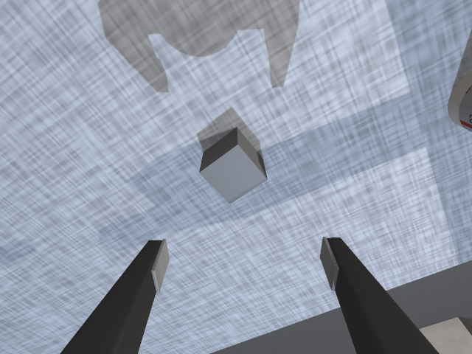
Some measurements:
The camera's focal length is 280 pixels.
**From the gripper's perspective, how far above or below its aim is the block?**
up: 0.6 cm

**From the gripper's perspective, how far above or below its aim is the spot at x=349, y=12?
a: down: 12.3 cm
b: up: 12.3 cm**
b

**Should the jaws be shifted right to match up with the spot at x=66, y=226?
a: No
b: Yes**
a

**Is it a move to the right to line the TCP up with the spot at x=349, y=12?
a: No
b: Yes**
b

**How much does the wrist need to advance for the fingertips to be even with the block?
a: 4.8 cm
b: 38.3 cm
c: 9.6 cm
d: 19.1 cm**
c

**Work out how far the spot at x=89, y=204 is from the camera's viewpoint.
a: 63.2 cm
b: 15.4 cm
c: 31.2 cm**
c

